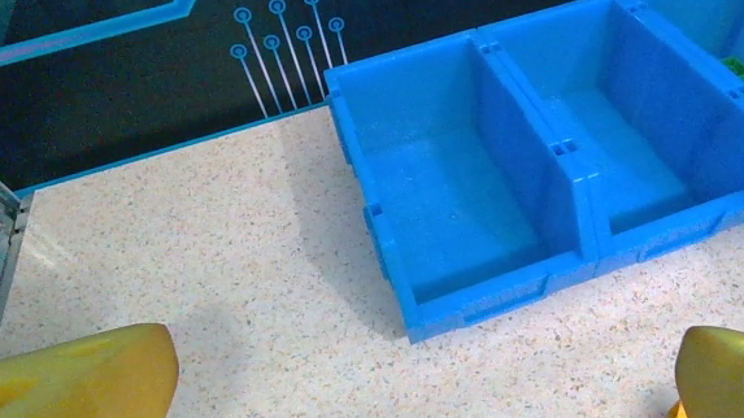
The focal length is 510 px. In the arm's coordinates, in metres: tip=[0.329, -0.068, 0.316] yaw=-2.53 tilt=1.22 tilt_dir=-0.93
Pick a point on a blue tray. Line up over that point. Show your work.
Blue tray: pixel (547, 149)
Spot straight below the gripper: below the picture
Gap right in the picture ≈ 0.078 m
Gap up in the picture ≈ 0.233 m
Picture right, in the arm's axes = (cos(yaw), sin(yaw)) = (cos(-2.53), sin(-2.53)) = (-0.819, -0.574)
Picture up, in the arm's axes = (-sin(yaw), cos(yaw)) = (0.574, -0.819)
Move = gap right · picture right + gap up · picture up = 0.078 · (-0.819, -0.574) + 0.233 · (0.574, -0.819) = (0.070, -0.236) m
Target = tip + move = (0.329, -0.068) + (0.070, -0.236) = (0.399, -0.304) m
Distance to move = √(0.070² + (-0.236)²) = 0.246 m
Lined up before moving (within 0.02 m)? 0.246 ≥ 0.02, so no
